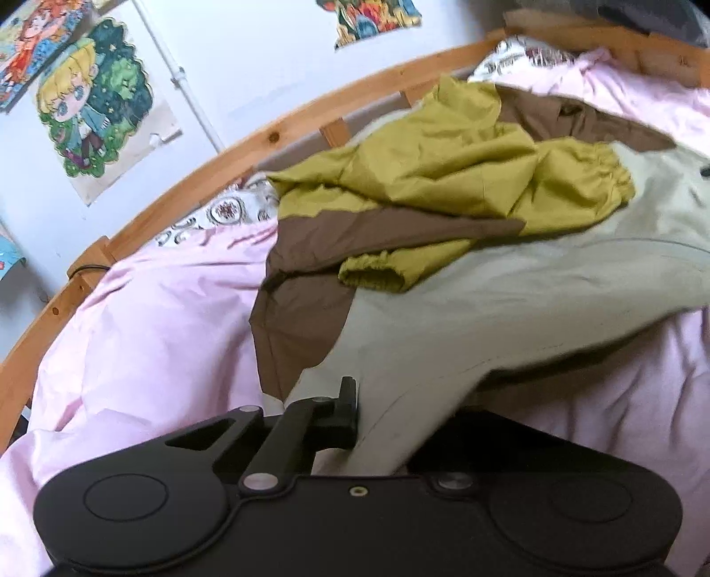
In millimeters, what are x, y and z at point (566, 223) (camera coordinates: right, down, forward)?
(183, -75, 249)

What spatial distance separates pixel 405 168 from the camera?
38.0 centimetres

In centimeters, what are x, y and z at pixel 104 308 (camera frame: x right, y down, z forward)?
(-29.5, 0.1, 30.1)

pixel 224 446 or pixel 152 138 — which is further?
pixel 152 138

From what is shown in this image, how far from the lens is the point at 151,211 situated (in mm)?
502

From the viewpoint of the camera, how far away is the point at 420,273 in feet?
0.965

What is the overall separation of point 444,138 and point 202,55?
490mm

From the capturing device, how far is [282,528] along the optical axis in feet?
0.152

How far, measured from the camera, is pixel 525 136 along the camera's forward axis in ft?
0.954

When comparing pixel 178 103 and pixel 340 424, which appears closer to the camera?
pixel 340 424

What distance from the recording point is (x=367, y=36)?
0.530m

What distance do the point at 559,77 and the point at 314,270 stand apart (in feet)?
1.683

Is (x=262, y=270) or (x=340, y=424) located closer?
(x=340, y=424)

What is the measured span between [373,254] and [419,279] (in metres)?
0.057

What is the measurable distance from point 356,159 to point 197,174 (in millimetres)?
296

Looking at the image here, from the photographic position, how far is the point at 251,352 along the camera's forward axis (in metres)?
0.303

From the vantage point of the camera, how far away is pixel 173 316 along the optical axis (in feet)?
0.905

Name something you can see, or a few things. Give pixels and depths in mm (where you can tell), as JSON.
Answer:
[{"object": "patterned pillow", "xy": [222, 213], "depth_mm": 473}, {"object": "pink bedsheet", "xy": [155, 320], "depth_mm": 267}, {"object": "cartoon poster", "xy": [93, 116]}, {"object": "mustard-yellow sleeves", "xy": [444, 178], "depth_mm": 318}]
